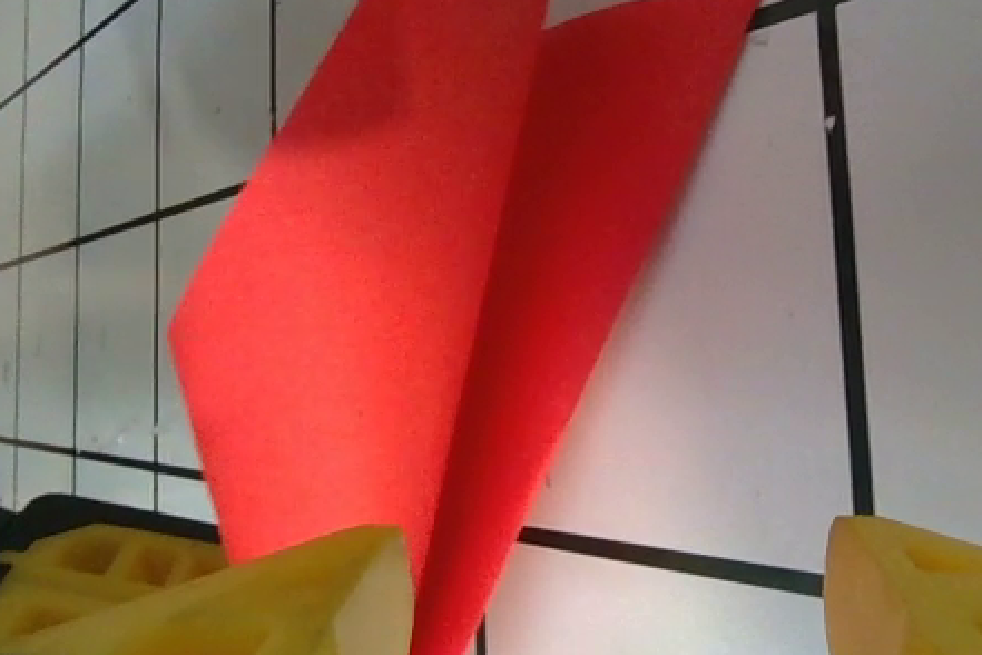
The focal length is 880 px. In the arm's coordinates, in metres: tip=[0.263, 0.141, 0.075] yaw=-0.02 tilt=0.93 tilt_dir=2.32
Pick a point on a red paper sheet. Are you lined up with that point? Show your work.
Red paper sheet: at (395, 321)
Going straight down, the gripper lands at: (893, 497)
Gap right in the picture ≈ -0.069 m
Gap up in the picture ≈ 0.031 m
Picture right, in the arm's axes = (cos(yaw), sin(yaw)) = (cos(-0.02), sin(-0.02)) = (1.000, -0.020)
Picture up, in the arm's axes = (-sin(yaw), cos(yaw)) = (0.020, 1.000)
Move = gap right × picture right + gap up × picture up = -0.069 × (1.000, -0.020) + 0.031 × (0.020, 1.000) = (-0.068, 0.032) m
Target = tip + move = (0.263, 0.141) + (-0.068, 0.032) = (0.195, 0.173) m
Distance to move = √((-0.068)² + 0.032²) = 0.075 m
Lined up (within 0.02 m)? 0.075 ≥ 0.02, so no
